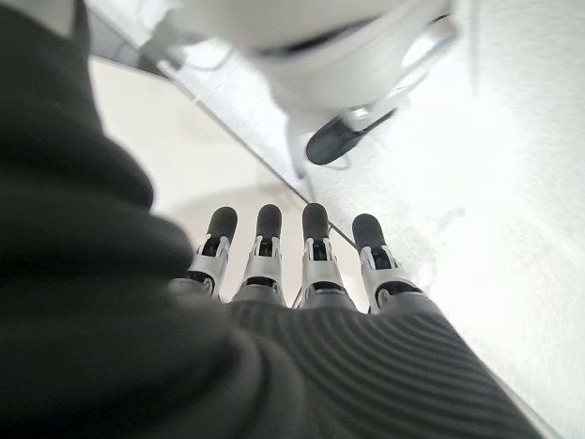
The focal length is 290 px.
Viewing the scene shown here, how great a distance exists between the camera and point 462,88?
0.48 meters

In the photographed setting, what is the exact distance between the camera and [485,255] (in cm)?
53.5

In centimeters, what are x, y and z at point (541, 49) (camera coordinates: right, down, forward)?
(34.7, -24.1, 43.5)

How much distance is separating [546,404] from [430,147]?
0.47 m

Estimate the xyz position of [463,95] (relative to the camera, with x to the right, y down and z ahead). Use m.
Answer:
(0.266, -0.197, 0.482)

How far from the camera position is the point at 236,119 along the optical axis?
0.62 meters

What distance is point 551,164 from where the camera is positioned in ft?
1.55

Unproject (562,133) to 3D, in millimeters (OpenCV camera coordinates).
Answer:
(388, -126, 458)

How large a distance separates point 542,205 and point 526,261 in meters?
0.09

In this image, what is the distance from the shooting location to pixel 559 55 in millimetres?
433

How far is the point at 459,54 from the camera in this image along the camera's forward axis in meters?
0.47

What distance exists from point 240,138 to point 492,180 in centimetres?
45.9

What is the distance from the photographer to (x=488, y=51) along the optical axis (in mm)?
453

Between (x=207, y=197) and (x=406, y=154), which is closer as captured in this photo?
(x=207, y=197)

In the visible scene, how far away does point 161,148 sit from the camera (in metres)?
0.39

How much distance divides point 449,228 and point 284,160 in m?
0.32

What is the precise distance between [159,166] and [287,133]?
0.31 meters

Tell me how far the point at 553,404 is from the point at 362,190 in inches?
18.37

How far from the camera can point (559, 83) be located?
44.2 centimetres

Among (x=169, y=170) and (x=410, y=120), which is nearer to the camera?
(x=169, y=170)
